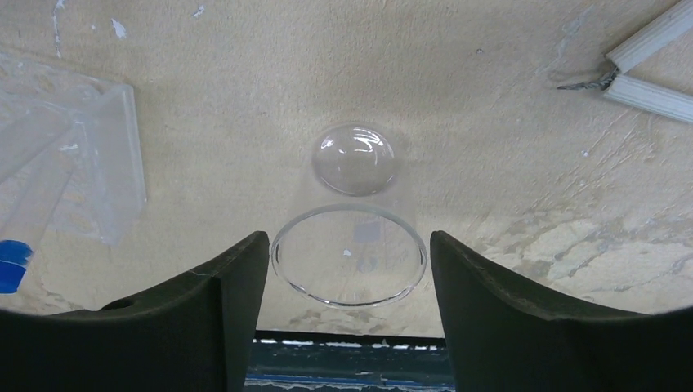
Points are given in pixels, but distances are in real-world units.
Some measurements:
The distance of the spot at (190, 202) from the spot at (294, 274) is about 0.084 metres.
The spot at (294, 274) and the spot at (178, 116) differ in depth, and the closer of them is the spot at (178, 116).
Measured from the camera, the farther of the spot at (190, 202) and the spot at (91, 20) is the spot at (190, 202).
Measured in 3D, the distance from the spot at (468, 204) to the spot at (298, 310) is 0.154 metres.
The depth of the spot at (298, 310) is 0.273 metres.
